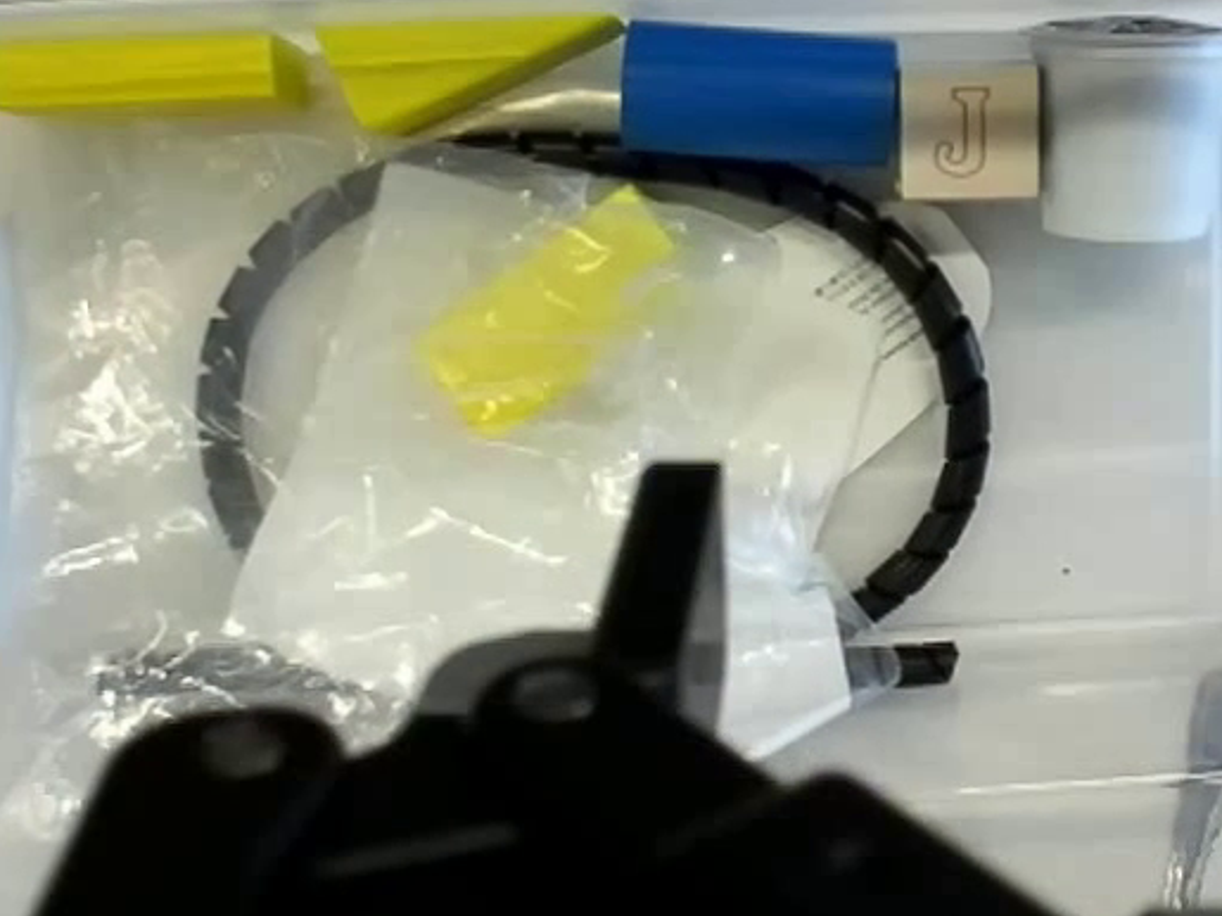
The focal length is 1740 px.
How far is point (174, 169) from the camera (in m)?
0.41
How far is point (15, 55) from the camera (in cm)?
38.1
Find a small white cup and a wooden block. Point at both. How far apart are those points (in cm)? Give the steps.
Small white cup: pixel (1137, 74), depth ≈ 39.2 cm
Wooden block: pixel (969, 103), depth ≈ 39.1 cm
Gap across the image ≈ 3.9 cm
Depth gap = 39.2 - 39.1 = 0.1 cm
Straight-line distance = sqrt(gap across the image^2 + depth gap^2) = sqrt(3.9^2 + 0.1^2) = 3.9 cm
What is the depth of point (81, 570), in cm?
40.9
